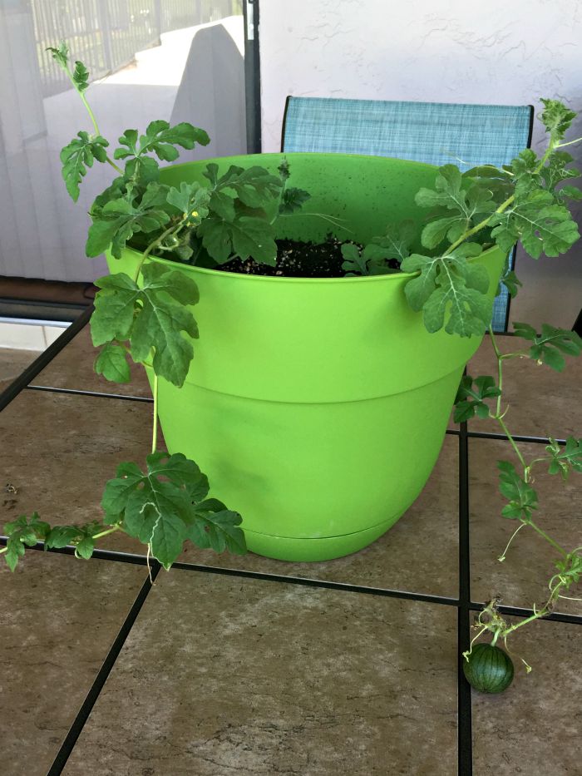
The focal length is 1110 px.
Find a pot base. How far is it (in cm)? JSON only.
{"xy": [314, 545], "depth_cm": 119.6}
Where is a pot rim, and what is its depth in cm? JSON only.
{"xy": [277, 278], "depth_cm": 97.6}
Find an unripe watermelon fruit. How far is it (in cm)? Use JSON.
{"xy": [488, 669], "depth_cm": 105.6}
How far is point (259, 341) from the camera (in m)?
1.018
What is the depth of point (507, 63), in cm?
261.8
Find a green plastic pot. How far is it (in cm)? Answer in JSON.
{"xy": [315, 373], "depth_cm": 102.8}
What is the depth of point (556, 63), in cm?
260.0
